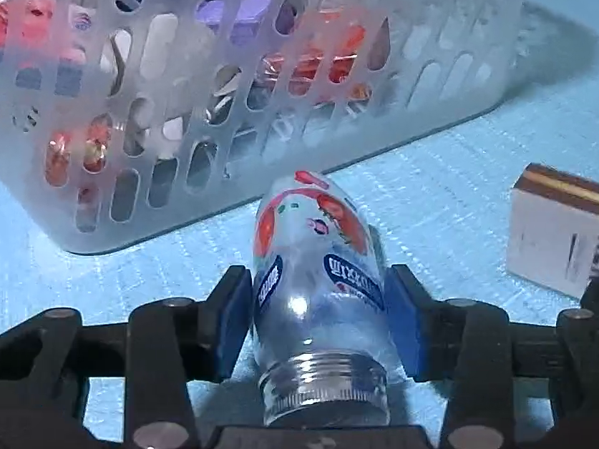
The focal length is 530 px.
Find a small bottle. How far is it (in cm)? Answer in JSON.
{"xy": [326, 352], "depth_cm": 11.6}
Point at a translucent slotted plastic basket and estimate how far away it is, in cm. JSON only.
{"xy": [187, 36], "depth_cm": 16.6}
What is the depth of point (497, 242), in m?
0.178
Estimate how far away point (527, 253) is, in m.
0.152
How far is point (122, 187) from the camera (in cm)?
19.2
